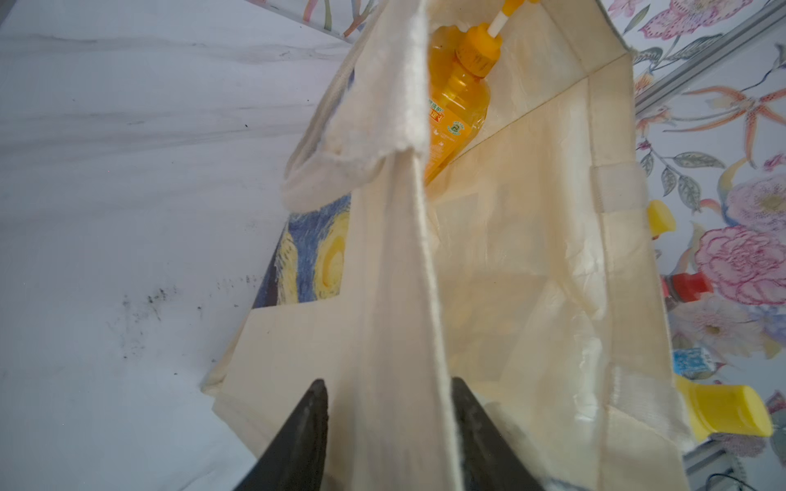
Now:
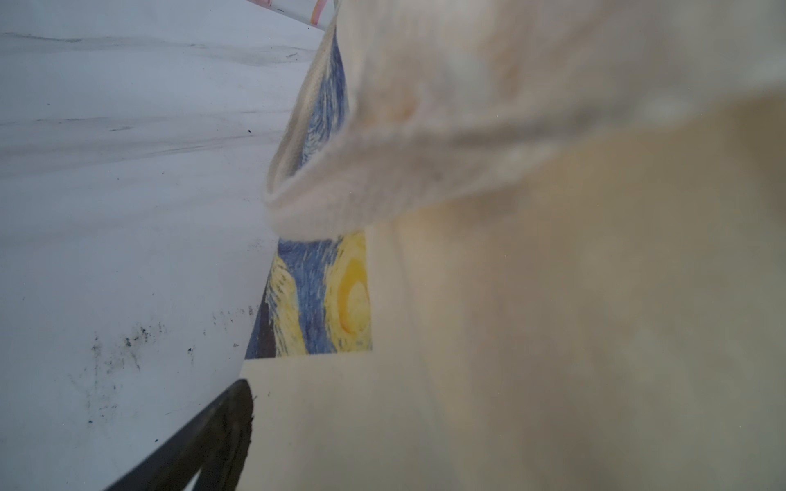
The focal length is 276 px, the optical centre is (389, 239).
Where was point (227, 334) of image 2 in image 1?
[229, 296]
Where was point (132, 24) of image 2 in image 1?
[141, 24]
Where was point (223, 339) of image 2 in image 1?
[226, 300]
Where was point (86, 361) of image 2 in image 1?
[119, 312]
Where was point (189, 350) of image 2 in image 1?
[199, 308]
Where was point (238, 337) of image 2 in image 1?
[237, 298]
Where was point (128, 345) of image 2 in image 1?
[150, 302]
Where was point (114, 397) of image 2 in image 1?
[142, 340]
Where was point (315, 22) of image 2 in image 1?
[307, 19]
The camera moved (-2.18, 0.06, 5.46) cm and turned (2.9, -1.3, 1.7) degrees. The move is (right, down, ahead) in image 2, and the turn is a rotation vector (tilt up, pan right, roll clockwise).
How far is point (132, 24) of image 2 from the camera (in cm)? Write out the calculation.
Match in image 1: (141, 24)
Lens distortion: small, but non-square pixels can throw off triangulation
Depth ≈ 30.8 cm
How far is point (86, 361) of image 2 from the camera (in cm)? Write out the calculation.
Match in image 1: (119, 312)
Lens distortion: small
Corrected for the turn = (119, 312) rotated by (-2.9, 1.3, -1.7) degrees = (129, 333)
Shift in x = 129 - 86 = 43 px
Pixels from centre = 129 - 389 = -260 px
Depth = (focal length · move right - pixels from centre · move ahead) / shift = (276 · (-2.18) - (-260) · 5.46) / 43 = (-601.68 - (-1419.6)) / 43 = 817.92 / 43 = 19.0 cm
